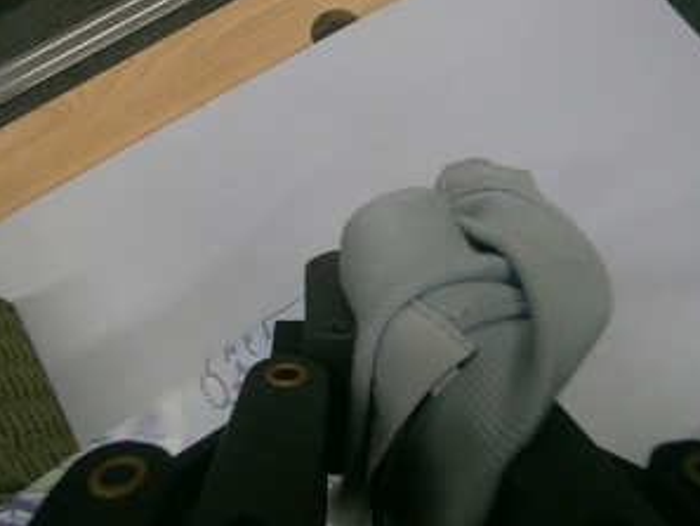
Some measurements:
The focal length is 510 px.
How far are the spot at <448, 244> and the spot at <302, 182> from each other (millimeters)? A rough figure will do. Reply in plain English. 346 mm
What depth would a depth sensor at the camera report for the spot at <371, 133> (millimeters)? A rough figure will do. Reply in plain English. The spot at <371, 133> sits about 430 mm away.
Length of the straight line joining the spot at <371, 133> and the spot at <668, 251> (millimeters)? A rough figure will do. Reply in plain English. approx 247 mm
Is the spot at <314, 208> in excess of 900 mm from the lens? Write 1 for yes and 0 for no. 0
